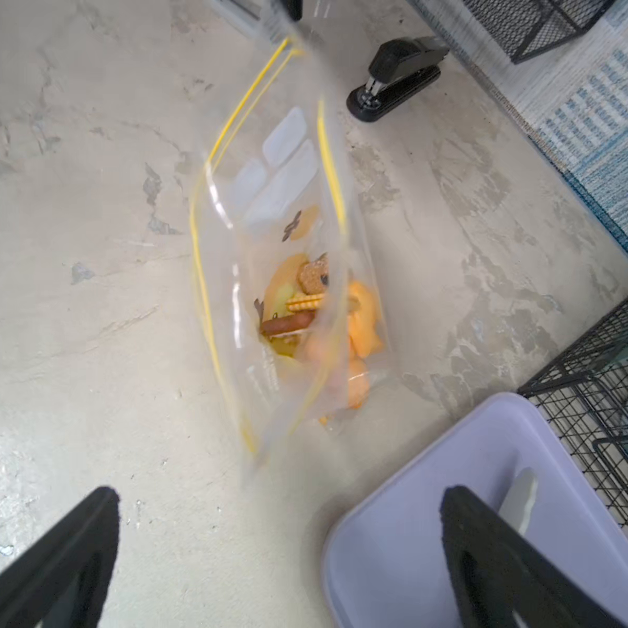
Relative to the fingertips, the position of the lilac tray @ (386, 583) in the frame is lower.
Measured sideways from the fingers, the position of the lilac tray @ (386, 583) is 7 cm to the right.
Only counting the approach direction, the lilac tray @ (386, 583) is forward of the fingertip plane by 8 cm.
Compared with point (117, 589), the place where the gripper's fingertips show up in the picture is higher.
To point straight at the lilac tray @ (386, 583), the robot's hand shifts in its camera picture down.
